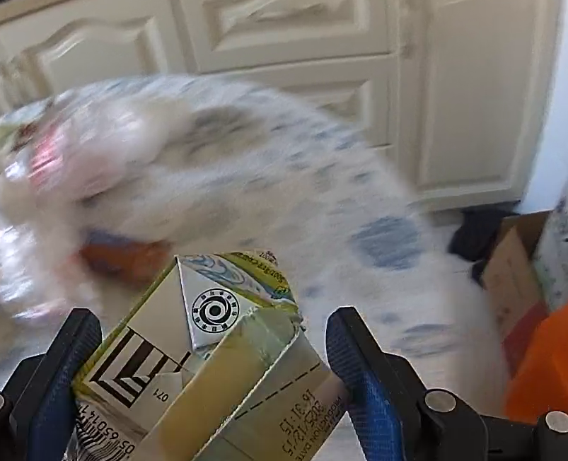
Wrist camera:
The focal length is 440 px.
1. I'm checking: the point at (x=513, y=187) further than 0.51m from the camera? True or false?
true
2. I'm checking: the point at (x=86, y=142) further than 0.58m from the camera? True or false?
false
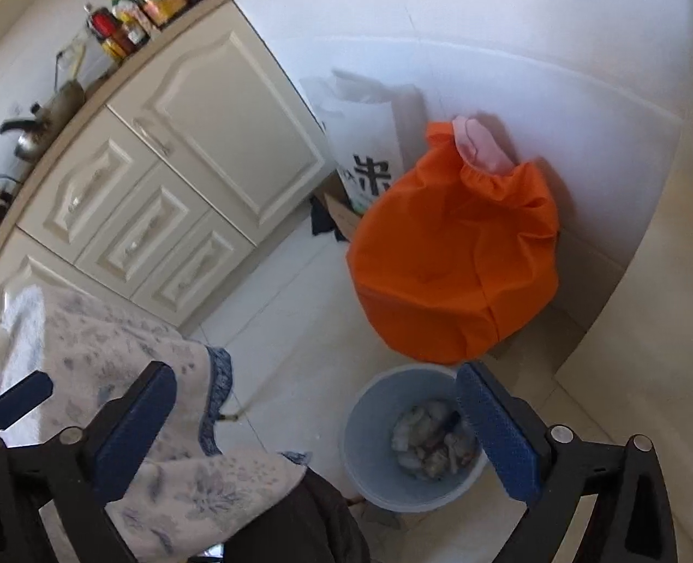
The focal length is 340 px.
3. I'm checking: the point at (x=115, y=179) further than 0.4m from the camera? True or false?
true
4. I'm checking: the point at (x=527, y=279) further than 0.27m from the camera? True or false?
true
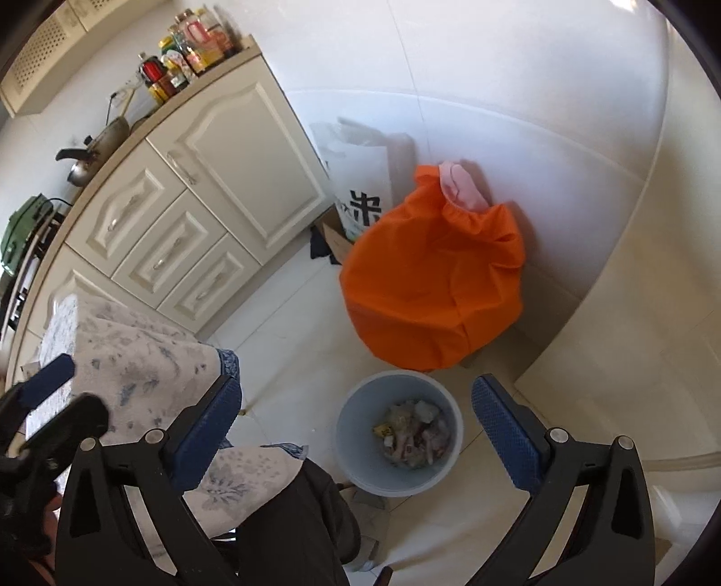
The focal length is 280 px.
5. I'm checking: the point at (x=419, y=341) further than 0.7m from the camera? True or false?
false
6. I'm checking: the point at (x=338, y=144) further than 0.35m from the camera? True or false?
true
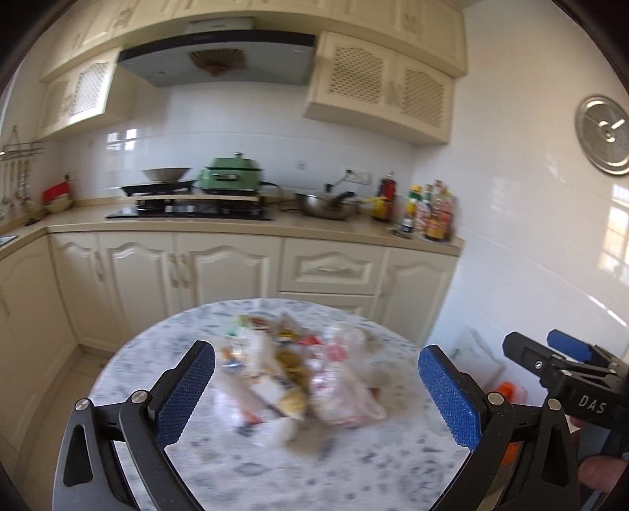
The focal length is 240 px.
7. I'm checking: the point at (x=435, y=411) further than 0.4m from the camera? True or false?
false
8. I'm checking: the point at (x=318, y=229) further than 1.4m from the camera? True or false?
false
